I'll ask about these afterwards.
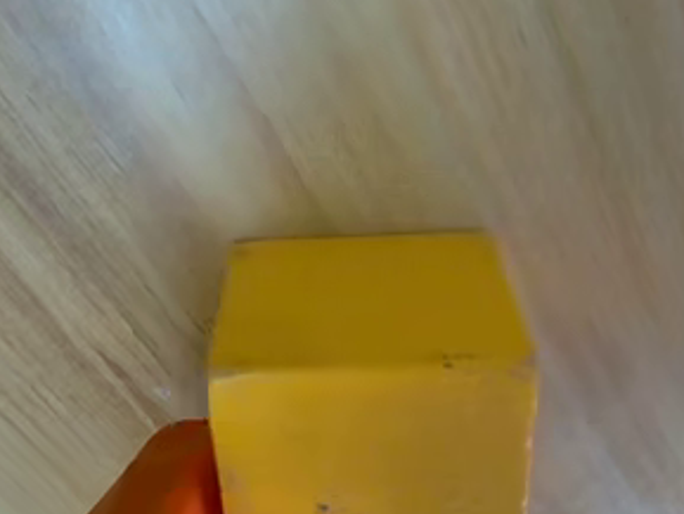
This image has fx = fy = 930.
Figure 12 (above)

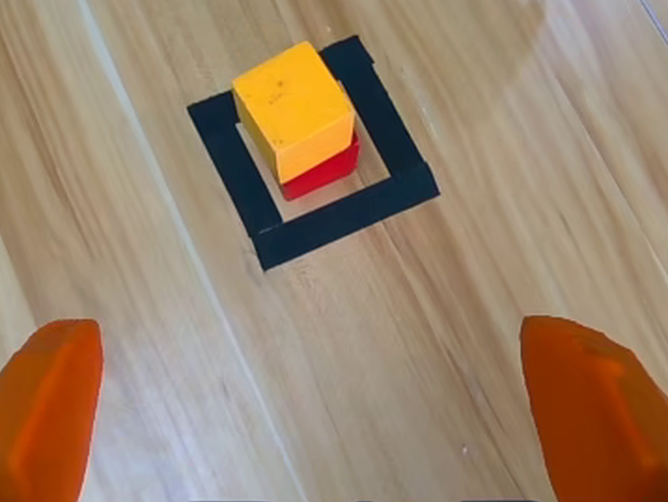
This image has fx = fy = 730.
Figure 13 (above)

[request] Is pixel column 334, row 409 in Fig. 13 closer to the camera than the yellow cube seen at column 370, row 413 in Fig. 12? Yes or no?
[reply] No
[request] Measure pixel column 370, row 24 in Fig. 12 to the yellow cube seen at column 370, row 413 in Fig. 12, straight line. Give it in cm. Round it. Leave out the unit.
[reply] 5
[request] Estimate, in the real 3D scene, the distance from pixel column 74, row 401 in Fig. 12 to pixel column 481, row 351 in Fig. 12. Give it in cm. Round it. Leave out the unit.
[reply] 8
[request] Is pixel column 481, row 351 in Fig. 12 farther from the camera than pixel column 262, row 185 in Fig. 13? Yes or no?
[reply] No
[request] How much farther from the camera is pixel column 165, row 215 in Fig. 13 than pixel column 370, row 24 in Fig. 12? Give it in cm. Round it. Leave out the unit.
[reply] 25
